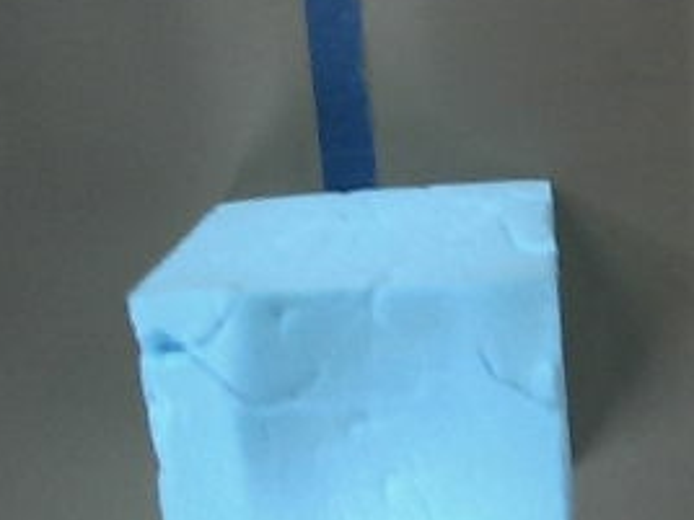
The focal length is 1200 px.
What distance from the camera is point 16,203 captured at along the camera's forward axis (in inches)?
9.01

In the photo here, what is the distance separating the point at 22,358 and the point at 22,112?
49mm

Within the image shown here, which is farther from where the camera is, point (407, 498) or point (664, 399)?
point (664, 399)

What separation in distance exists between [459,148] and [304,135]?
2.8cm

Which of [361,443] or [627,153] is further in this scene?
[627,153]

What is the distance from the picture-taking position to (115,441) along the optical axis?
24.1cm

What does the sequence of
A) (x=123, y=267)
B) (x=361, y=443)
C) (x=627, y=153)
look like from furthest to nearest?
(x=123, y=267), (x=627, y=153), (x=361, y=443)

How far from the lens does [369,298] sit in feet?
0.527

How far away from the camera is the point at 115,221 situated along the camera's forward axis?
0.744ft

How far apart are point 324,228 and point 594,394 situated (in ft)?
0.210

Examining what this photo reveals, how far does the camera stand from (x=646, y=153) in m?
0.207

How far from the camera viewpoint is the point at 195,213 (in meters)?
0.224

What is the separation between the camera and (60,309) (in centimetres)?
23.4

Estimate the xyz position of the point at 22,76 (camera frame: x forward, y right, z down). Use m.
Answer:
(0.221, -0.060, -0.034)

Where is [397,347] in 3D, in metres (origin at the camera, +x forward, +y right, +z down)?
(0.162, 0.007, 0.012)

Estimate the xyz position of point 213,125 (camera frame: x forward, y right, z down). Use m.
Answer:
(0.218, -0.024, -0.024)

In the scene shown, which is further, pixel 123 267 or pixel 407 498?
pixel 123 267

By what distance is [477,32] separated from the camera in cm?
20.6

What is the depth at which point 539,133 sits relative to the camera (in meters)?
0.209

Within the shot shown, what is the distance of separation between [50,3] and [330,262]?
81 millimetres

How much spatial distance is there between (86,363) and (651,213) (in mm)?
111

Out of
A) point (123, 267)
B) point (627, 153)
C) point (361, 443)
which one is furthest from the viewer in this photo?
point (123, 267)

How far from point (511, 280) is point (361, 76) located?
67mm
